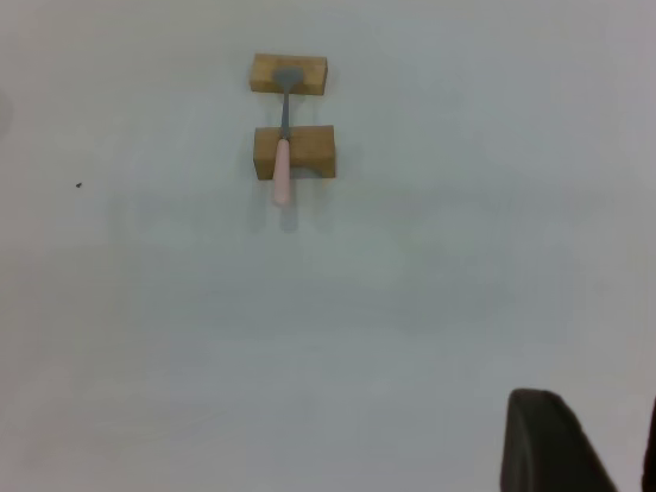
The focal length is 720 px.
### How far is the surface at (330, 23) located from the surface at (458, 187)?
about 19 cm

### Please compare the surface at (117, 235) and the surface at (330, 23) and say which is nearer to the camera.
the surface at (117, 235)

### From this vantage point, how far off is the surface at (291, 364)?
about 48 cm

